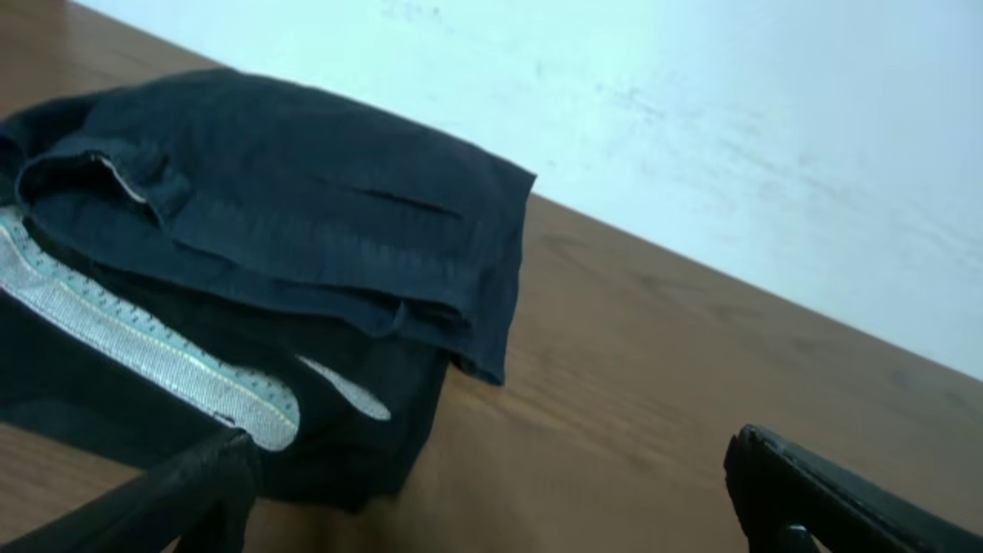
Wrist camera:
Q: Quick sanity check: is the cloth at x=148, y=363 closer than 500 mm to the end effector tips? Answer yes or no.
A: Yes
Q: Relative to the gripper, how far over to the left or right is the navy garment at x=284, y=200? Reply in plain English.
A: About 120 mm to the left, I think.
Q: Depth reading at the navy garment at x=284, y=200? Reply in plain English.
A: About 286 mm from the camera.
